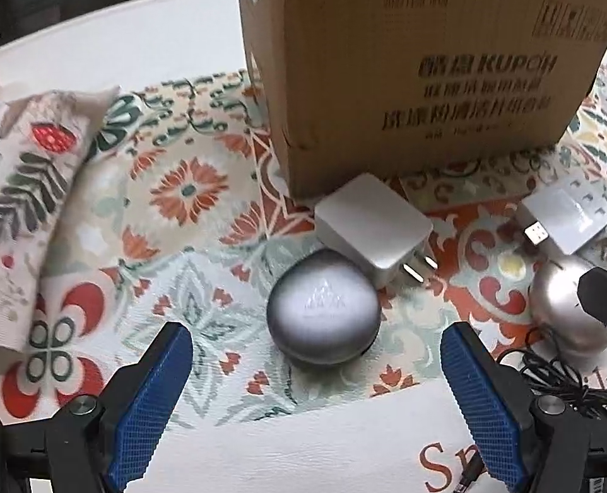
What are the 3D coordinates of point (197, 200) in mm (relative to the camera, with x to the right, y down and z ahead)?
(-68, -29, 242)

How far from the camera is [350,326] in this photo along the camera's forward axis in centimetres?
16.8

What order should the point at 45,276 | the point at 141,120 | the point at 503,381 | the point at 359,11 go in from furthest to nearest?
the point at 141,120 → the point at 45,276 → the point at 359,11 → the point at 503,381

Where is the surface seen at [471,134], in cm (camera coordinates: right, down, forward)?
(10.8, -7.1, 22.6)

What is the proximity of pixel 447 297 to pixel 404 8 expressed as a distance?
148 mm

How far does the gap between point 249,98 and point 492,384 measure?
11.12 inches

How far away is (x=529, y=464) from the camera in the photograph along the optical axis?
59mm

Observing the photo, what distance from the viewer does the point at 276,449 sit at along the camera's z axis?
0.530ft

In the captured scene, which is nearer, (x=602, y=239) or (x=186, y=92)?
(x=602, y=239)

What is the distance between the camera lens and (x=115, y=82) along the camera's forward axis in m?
0.332

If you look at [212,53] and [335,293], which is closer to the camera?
[335,293]

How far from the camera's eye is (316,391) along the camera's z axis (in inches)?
6.95

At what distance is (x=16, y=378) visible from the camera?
174 mm

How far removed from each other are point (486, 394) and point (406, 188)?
0.180 metres

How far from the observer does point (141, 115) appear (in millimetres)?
296

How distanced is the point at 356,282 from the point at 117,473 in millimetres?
136

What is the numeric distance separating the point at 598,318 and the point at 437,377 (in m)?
0.087

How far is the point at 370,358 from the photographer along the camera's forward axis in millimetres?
185

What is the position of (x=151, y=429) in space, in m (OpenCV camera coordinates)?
(-0.038, 0.046, 0.084)

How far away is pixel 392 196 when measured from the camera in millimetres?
212

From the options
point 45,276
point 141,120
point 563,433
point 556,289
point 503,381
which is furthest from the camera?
point 141,120

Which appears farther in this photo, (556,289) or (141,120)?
(141,120)

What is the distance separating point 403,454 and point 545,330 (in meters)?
0.097
